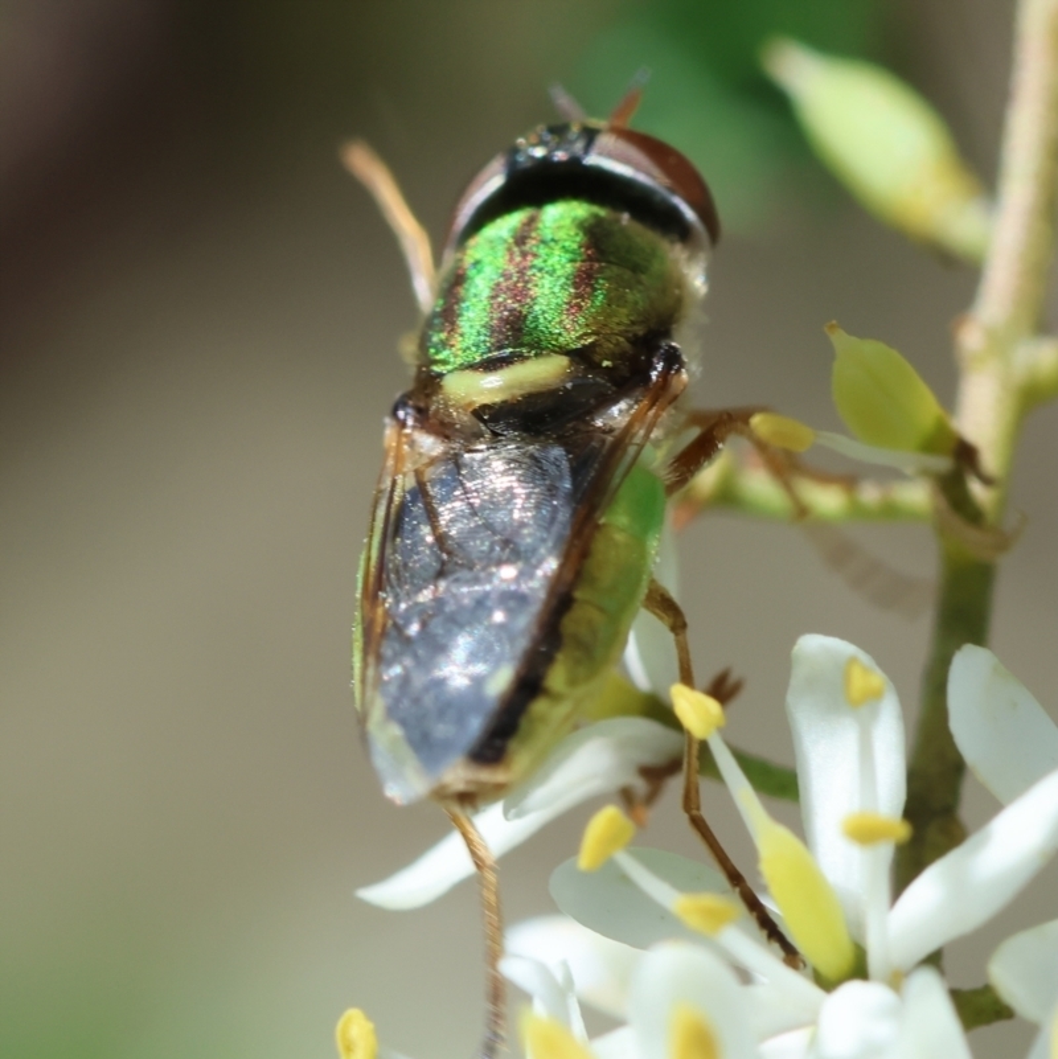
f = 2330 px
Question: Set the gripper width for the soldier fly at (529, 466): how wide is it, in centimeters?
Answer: 0.4cm

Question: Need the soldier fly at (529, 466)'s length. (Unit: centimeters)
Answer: 1.4cm

